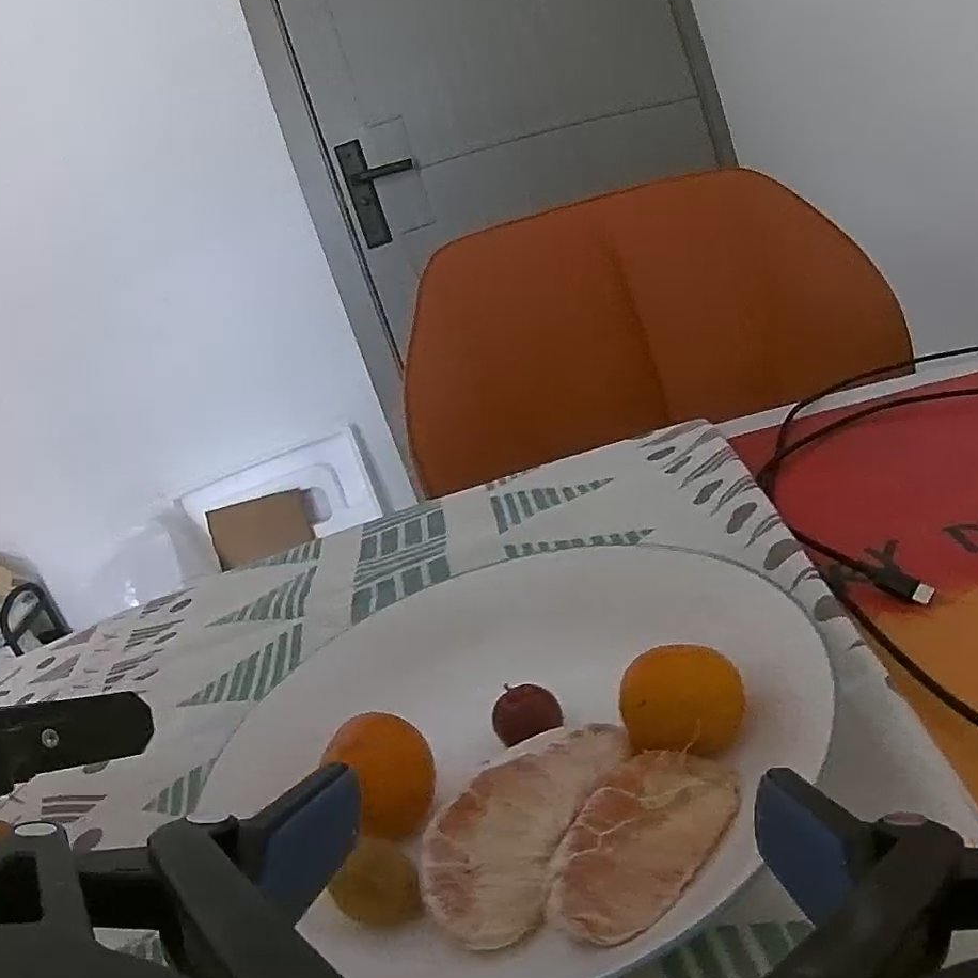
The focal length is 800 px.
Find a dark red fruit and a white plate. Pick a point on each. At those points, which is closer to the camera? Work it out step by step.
Dark red fruit: pixel (527, 712), depth ≈ 26.5 cm
White plate: pixel (563, 620), depth ≈ 30.5 cm
Depths: 26.5 < 30.5
Answer: dark red fruit
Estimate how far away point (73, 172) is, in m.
1.340
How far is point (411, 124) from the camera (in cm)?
141.8
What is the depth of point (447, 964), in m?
0.194
